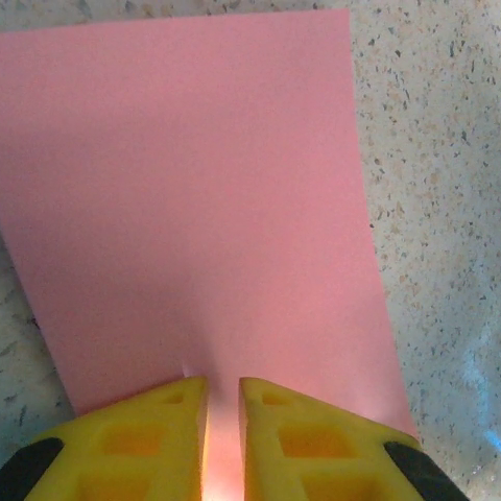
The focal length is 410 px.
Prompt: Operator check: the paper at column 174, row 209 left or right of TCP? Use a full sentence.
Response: Measured against the claw, the paper at column 174, row 209 lies left.

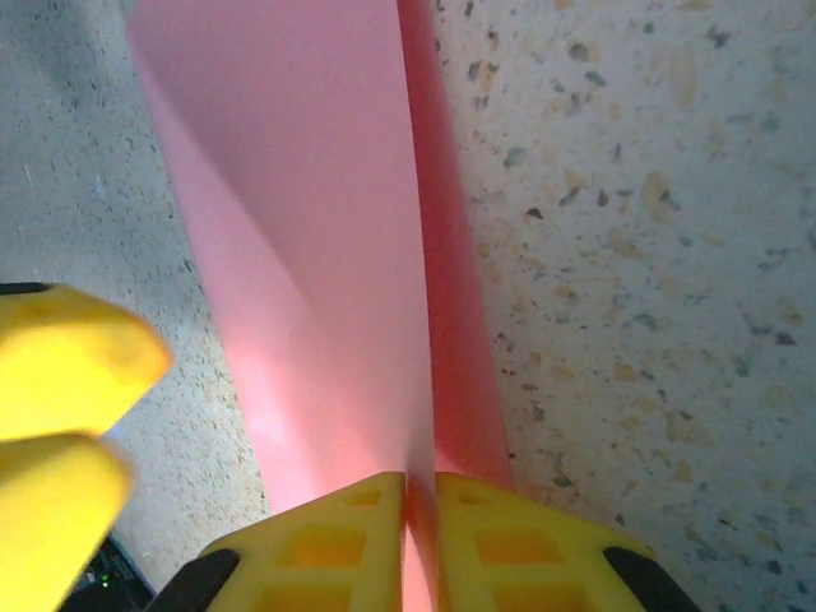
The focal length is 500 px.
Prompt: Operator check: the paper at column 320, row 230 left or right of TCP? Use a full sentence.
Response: Measured against the claw, the paper at column 320, row 230 lies left.

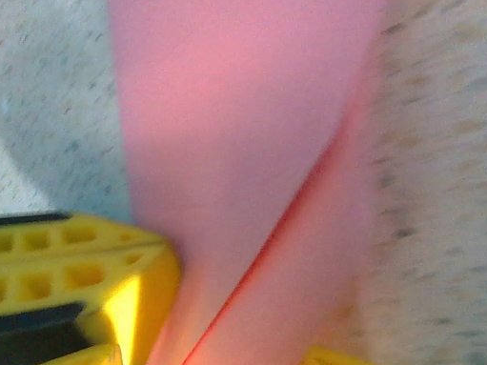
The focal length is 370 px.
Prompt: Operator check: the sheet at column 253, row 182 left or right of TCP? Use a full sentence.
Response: Measured against the claw, the sheet at column 253, row 182 lies right.

